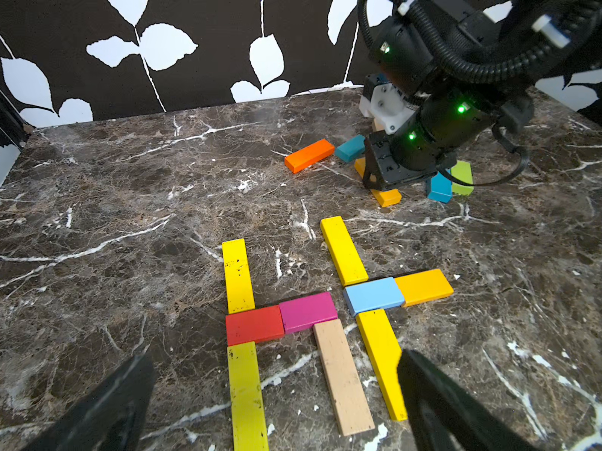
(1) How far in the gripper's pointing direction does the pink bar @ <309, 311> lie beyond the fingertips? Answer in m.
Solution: Roughly 0.142 m ahead of the tips.
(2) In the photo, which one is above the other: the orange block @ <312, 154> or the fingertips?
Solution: The orange block @ <312, 154> appears above the fingertips in the photo.
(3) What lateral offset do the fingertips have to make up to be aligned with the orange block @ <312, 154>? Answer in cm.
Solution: Approximately 6.9 cm to the right.
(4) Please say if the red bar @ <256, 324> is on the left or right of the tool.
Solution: For the red bar @ <256, 324>, it's left.
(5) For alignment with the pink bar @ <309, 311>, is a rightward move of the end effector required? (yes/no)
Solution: yes
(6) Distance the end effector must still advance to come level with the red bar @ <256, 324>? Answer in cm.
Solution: Still 13.0 cm.
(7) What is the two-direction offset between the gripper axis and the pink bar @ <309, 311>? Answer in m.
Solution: The gripper should go 0.041 m to the right and 0.121 m down.
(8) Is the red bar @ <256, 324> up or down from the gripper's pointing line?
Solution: In the gripper's frame, the vertical direction toward the red bar @ <256, 324> is down.
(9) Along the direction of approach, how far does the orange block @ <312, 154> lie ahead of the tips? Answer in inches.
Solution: Close to 14.7 in.
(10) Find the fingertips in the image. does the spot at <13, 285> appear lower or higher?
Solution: In the image, the spot at <13, 285> appears higher than the fingertips.
